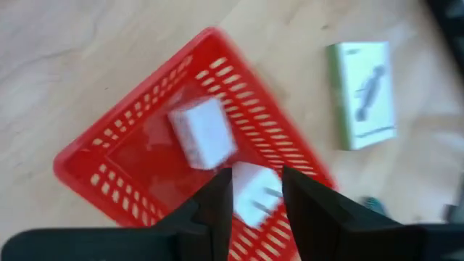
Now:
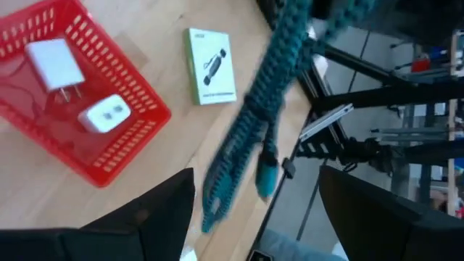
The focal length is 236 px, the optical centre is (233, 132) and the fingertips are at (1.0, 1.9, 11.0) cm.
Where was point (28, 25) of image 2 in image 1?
[162, 83]
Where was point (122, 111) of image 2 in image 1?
[272, 194]
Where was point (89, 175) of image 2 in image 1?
out of view
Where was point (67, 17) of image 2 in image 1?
[204, 61]
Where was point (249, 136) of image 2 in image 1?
out of view
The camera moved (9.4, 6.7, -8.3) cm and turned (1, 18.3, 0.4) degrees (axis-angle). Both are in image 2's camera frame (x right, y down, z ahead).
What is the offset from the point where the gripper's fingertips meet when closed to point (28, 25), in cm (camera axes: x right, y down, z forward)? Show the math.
Same point in image 1: (162, 83)
Lens distortion: small
Corrected for the turn = (162, 83) rotated by (-1, -18.3, -0.4) degrees = (68, 80)
Disparity in y = 80 − 25 = 55 px
Pixels from centre = 80 − 132 = -52 px
Depth = (focal length × move down − pixels from centre × move ahead) / disparity = (236 × 6.7 − (-52) × (-8.3)) / 55 = (1581.2 − 431.6) / 55 = 1149.6 / 55 = 20.9 cm
Right of the camera ≈ -18.4 cm
Down from the camera ≈ -9.7 cm
Offset = (right, down, depth) − fingertips = (-18.4, -9.7, 20.9) − (1.0, 1.9, 11.0) = (-19.4, -11.6, 9.9) cm
Between the fingers? no
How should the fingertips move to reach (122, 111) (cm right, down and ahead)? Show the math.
Same point in image 1: (272, 194)
Lens distortion: small
Corrected for the turn = (272, 194) rotated by (-1, -18.3, -0.4) degrees = (196, 198)
Disparity in y = 198 − 111 = 87 px
Pixels from centre = 198 − 132 = 66 px
Depth = (focal length × move down − pixels from centre × move ahead) / disparity = (236 × 6.7 − 66 × (-8.3)) / 87 = (1581.2 − (-547.8)) / 87 = 2129 / 87 = 24.5 cm
Right of the camera ≈ -11.7 cm
Down from the camera ≈ -2.3 cm
Offset = (right, down, depth) − fingertips = (-11.7, -2.3, 24.5) − (1.0, 1.9, 11.0) = (-12.7, -4.2, 13.5) cm
Between the fingers? no
